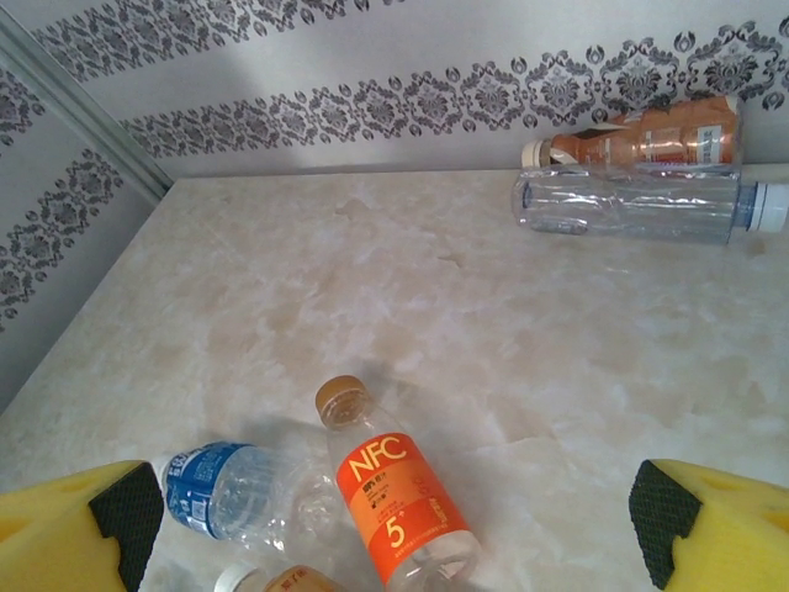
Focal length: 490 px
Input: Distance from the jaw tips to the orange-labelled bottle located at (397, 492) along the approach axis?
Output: I'd say 13.5 cm.
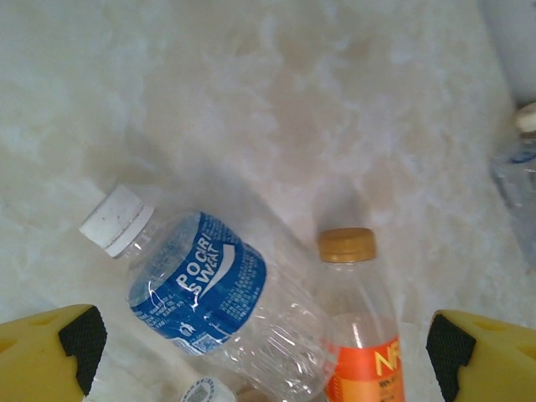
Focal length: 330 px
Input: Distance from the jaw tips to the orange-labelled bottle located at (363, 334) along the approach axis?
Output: I'd say 9.0 cm.
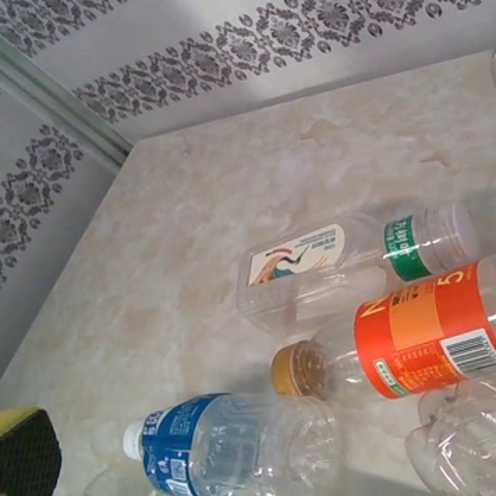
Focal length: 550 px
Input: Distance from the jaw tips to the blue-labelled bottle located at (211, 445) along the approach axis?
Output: I'd say 17.0 cm.
